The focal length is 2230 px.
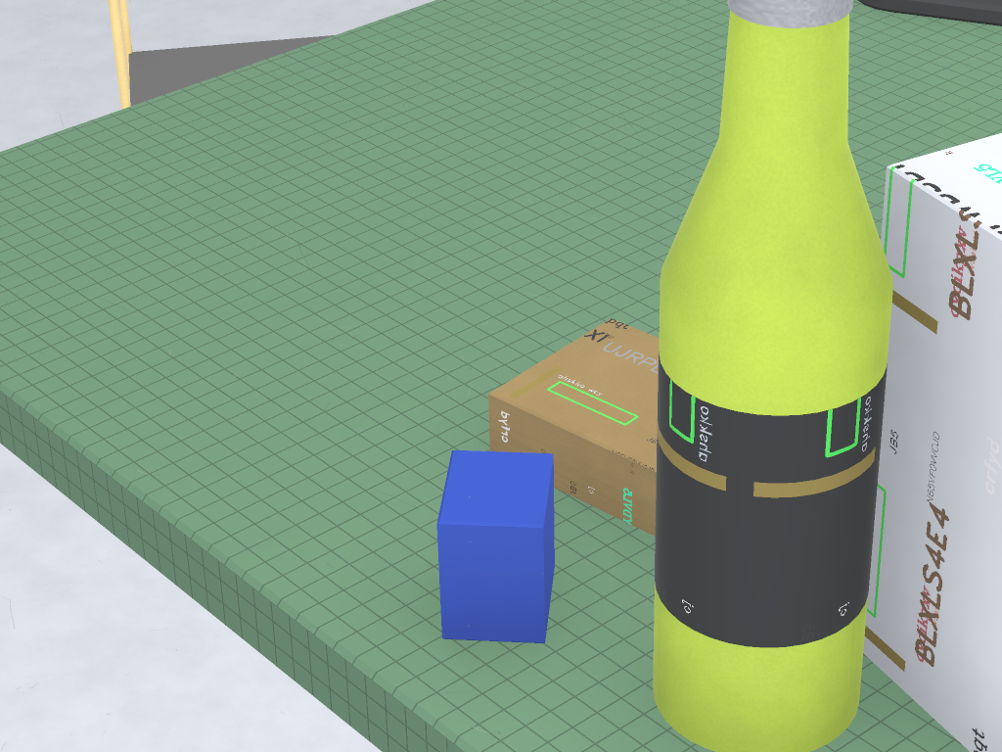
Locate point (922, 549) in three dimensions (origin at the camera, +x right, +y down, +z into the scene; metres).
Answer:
(0.117, 0.048, 0.619)

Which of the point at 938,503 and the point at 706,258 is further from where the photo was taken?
the point at 938,503

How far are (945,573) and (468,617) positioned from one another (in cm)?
14.4

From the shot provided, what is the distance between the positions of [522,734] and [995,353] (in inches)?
6.95

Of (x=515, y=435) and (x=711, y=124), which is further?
(x=711, y=124)

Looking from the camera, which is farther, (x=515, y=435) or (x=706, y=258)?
(x=515, y=435)

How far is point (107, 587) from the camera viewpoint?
197.6 cm

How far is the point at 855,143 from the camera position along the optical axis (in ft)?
3.125

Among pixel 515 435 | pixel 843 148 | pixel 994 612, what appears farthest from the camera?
pixel 515 435

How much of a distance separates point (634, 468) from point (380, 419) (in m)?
0.111

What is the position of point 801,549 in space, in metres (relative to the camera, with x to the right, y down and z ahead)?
(0.079, 0.046, 0.588)

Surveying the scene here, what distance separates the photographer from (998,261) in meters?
0.552

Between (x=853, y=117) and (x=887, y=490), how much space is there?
37.9 cm

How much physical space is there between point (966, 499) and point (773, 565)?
55mm

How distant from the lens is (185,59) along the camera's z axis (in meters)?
2.157

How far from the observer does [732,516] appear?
58.4cm

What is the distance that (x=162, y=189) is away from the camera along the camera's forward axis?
0.930 meters

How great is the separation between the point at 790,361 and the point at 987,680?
11.7 cm

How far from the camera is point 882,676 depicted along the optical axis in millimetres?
655

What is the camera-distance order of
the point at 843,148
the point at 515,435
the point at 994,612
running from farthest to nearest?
the point at 515,435, the point at 994,612, the point at 843,148

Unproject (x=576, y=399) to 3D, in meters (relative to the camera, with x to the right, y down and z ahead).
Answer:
(0.025, 0.008, 0.737)

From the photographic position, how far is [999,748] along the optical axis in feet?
2.006

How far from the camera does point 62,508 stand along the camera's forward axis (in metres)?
2.079
